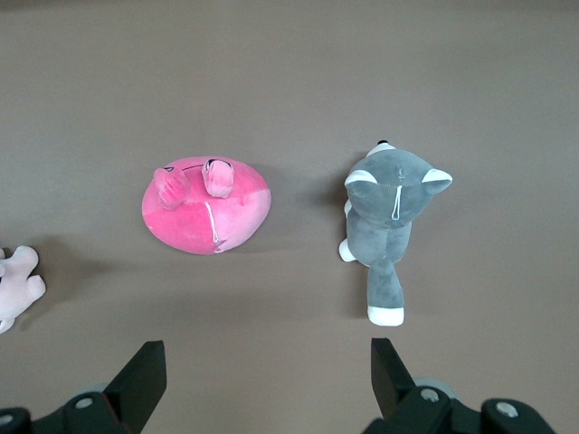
Q: How far in front of the end effector tip, along its axis, is the pink toy near (205, 203)? Round it. Reply in plain English.
A: About 31 cm.
Q: tell me up or down in the wrist image to point at the pink toy near (205, 203)
Reply in plain English.
A: Up.
Q: By how much, and which way, is the pink toy near (205, 203) off to the side of the gripper? Round it. Reply in plain English.
A: 10 cm left, approximately.
